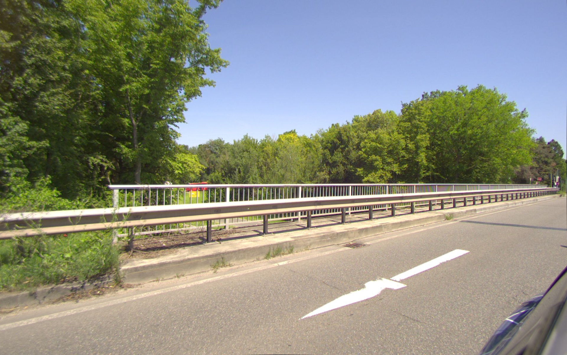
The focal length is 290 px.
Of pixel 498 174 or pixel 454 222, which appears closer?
pixel 454 222

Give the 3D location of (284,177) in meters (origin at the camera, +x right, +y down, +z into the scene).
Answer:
(0.86, 0.63, 50.31)

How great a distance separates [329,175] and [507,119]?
24.6 meters

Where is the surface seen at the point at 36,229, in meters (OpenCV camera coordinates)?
(-2.97, 0.65, 3.59)

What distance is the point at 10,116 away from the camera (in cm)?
771

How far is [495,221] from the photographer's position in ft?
34.1

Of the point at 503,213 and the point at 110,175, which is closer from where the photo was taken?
the point at 503,213

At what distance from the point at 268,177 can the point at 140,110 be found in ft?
144

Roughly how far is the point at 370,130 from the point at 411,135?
5.86 m

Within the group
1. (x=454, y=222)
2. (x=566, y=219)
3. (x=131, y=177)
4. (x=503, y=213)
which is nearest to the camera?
(x=454, y=222)

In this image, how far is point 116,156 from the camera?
14716mm

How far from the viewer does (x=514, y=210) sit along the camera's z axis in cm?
1402

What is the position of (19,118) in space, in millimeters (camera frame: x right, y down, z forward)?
(-6596, -1357, 7437)

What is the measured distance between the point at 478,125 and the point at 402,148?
13.9 m

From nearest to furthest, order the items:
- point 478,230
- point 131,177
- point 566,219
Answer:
point 478,230 → point 566,219 → point 131,177

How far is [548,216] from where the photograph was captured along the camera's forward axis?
11917 mm

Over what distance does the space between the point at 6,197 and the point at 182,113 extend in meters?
9.29

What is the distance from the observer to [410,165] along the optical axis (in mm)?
39394

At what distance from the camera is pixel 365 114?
172 ft

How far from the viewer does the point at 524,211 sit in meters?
13.5

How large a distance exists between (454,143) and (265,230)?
1123 inches

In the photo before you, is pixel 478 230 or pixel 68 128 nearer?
pixel 478 230

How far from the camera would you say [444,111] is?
1499 inches
